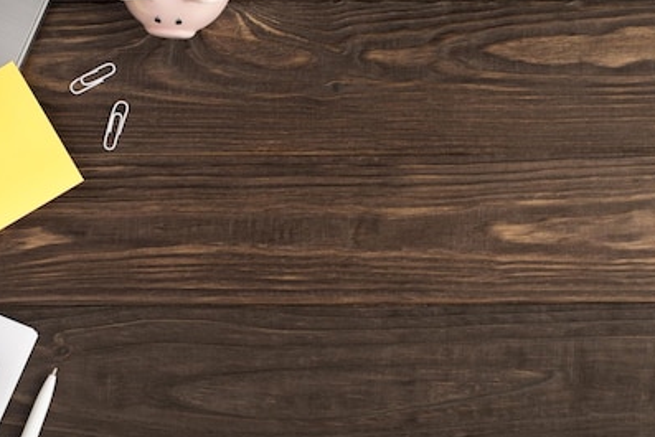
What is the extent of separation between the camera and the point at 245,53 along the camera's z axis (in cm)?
77

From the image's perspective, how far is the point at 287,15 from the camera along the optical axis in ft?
2.53

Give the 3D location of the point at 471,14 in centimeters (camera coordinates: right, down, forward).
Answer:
(10, -14, 78)

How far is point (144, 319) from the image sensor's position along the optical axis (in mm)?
762

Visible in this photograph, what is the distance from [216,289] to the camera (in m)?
0.76

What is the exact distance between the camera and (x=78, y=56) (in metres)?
0.76

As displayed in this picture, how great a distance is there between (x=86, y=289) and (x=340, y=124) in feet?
0.70

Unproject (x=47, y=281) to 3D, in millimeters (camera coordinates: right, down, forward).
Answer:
(-196, 44, 756)

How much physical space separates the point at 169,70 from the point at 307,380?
0.24m

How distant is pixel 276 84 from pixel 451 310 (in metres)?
0.20

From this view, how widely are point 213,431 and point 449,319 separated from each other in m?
0.18

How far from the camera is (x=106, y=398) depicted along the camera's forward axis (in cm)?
76

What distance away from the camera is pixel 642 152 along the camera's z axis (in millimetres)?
778

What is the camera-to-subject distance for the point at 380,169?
771mm

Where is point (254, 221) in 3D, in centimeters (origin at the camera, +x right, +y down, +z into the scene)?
(-5, 0, 76)

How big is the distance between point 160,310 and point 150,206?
0.07 m

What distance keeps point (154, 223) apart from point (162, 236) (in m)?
0.01

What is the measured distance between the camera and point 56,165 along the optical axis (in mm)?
750
